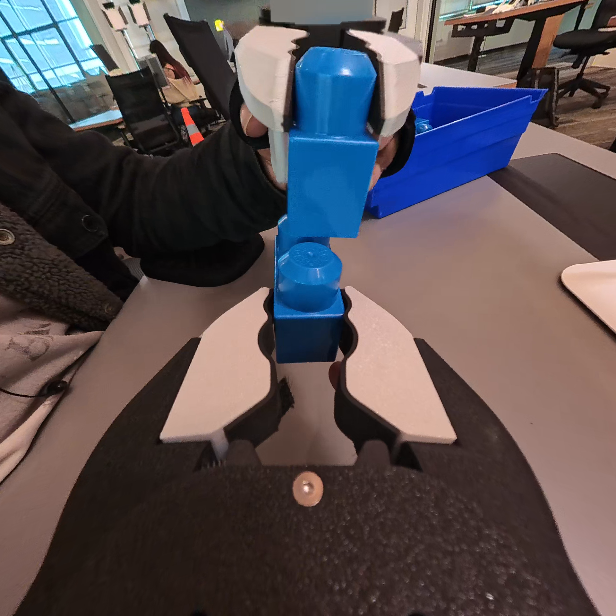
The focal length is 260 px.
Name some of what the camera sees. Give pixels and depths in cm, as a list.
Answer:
- grey table (450, 266): 29.6 cm
- black sleeve (133, 186): 32.3 cm

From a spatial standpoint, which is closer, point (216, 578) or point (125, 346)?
point (216, 578)

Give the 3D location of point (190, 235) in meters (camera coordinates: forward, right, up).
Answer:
(0.329, -0.149, 0.092)

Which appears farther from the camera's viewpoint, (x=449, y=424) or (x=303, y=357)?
(x=303, y=357)

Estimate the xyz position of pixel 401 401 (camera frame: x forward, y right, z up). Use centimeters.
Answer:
(7.1, 2.5, -2.6)

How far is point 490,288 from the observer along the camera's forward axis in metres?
0.265

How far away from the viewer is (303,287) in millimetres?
99

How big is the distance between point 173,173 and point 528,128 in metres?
0.717

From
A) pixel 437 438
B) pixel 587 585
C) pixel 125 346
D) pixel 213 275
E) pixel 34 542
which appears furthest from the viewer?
pixel 213 275

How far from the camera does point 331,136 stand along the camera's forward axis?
0.085 meters

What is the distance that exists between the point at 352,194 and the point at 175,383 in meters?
0.086

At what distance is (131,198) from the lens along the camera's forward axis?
0.324 m

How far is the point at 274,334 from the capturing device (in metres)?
0.111

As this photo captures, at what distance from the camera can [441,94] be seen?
0.498 meters

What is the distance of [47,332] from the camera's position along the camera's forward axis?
0.267 m

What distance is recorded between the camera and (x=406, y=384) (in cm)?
7.6

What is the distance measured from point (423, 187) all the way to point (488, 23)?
327.2 centimetres

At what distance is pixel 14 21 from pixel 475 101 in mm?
7149
